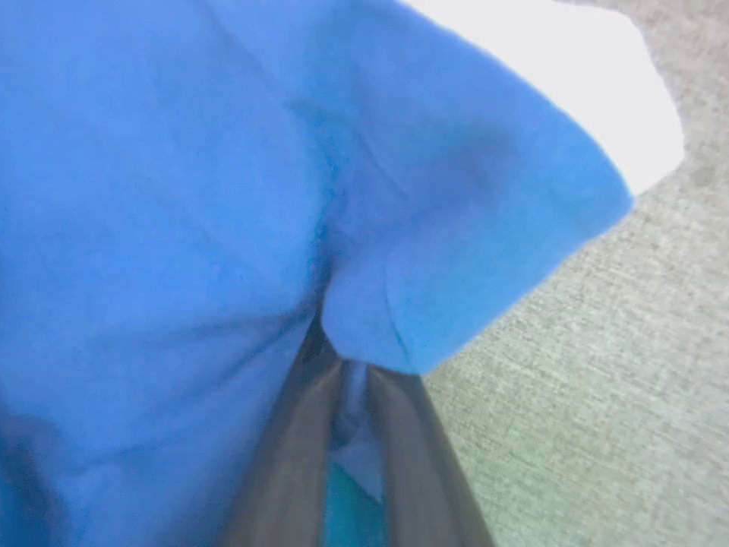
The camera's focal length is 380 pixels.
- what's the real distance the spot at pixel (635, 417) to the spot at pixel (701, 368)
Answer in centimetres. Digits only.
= 2.0
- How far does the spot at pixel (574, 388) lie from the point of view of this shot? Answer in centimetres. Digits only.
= 9.6
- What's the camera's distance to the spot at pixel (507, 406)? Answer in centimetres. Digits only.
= 9.7
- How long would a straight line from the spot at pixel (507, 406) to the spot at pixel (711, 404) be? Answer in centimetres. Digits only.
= 4.9
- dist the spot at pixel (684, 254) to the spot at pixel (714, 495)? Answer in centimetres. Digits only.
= 6.0
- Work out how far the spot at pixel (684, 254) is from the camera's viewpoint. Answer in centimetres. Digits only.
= 9.5
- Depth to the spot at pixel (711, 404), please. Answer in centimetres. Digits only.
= 9.4
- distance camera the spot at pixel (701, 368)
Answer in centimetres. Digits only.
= 9.5
